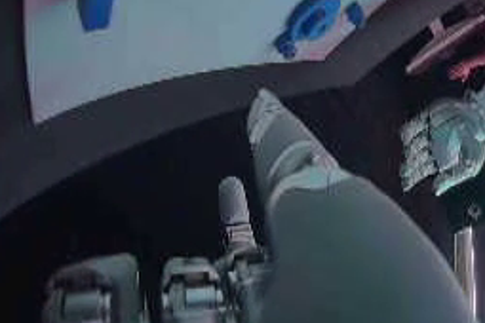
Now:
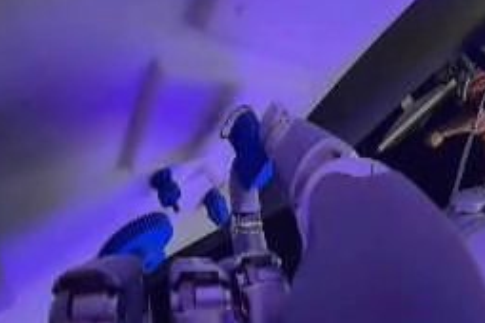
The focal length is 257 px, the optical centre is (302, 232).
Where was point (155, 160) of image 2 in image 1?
out of view
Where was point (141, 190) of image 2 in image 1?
out of view
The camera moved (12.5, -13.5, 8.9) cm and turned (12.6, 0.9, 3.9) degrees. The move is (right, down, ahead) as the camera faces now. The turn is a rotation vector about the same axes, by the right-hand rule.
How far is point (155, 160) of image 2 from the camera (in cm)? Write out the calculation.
Same point in image 1: out of view, so can't triangulate
Depth by eye ≈ 11.5 cm
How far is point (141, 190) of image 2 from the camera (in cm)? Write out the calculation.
Same point in image 1: out of view, so can't triangulate
Depth by eye ≈ 13.5 cm
